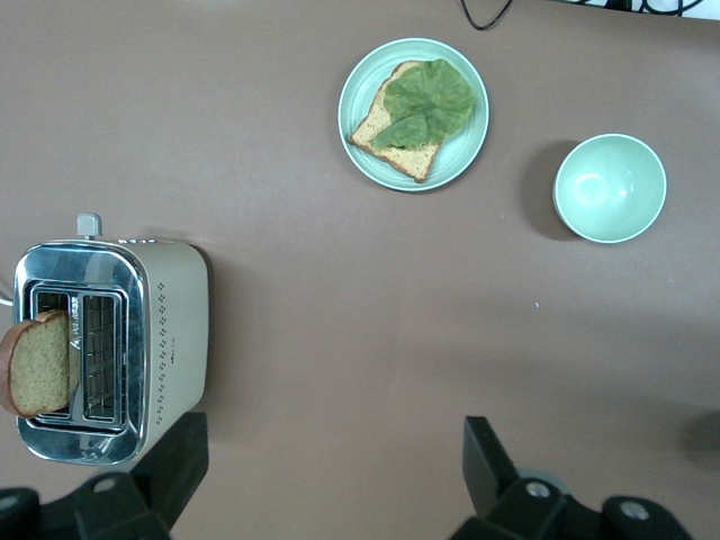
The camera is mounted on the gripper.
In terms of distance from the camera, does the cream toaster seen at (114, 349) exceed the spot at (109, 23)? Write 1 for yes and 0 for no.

0

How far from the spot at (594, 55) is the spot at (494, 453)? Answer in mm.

632mm

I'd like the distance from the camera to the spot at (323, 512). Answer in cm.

65.5cm

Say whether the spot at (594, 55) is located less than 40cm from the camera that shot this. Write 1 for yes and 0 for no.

0

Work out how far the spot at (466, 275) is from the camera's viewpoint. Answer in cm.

61.3cm

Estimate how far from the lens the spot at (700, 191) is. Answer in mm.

583mm

